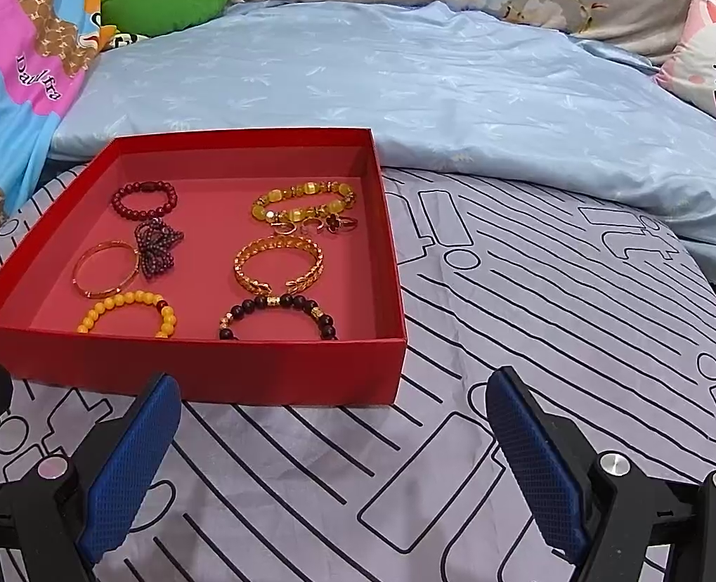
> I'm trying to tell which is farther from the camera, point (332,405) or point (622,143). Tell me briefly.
Farther: point (622,143)
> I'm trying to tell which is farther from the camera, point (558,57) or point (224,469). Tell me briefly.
Farther: point (558,57)
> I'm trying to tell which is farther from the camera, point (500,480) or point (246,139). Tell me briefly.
Farther: point (246,139)
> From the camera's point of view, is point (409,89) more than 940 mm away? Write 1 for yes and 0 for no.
0
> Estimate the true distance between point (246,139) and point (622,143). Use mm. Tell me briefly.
About 428 mm apart.
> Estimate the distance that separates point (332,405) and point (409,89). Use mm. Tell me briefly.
approx 409 mm
